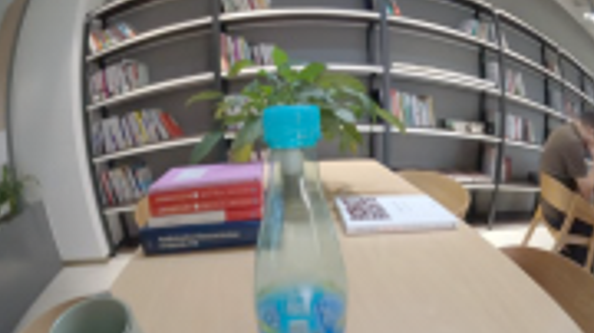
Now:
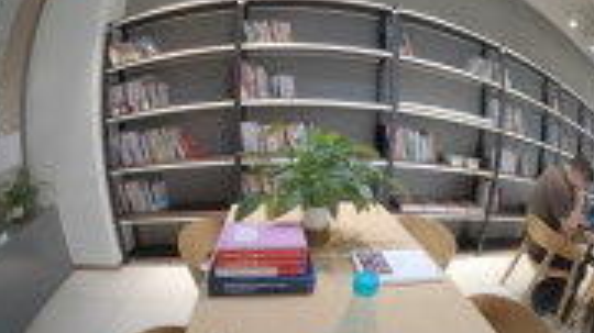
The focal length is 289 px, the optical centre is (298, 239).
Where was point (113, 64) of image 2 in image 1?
[93, 51]
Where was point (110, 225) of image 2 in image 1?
[94, 215]
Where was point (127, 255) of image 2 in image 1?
[114, 247]
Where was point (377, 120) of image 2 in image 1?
[370, 86]
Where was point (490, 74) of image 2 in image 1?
[485, 37]
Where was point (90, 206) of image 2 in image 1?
[74, 197]
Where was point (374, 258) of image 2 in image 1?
[365, 204]
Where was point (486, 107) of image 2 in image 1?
[485, 71]
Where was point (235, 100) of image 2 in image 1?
[215, 72]
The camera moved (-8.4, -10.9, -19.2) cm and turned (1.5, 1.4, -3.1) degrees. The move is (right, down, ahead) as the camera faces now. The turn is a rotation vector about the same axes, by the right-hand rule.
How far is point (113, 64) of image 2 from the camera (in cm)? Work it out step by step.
Match in image 1: (93, 51)
Lens distortion: too large to triangulate
Depth by eye ≈ 153.2 cm
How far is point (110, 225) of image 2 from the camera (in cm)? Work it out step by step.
Match in image 1: (94, 215)
Lens distortion: too large to triangulate
Depth by eye ≈ 197.8 cm
